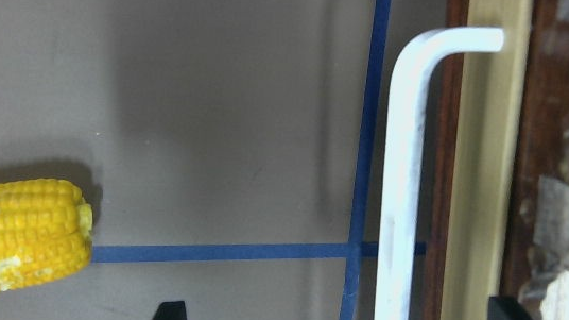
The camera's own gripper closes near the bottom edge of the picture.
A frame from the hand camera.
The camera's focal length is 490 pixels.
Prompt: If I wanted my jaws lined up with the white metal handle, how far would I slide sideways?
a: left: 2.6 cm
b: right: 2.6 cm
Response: b

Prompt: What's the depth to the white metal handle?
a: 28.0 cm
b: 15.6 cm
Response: b

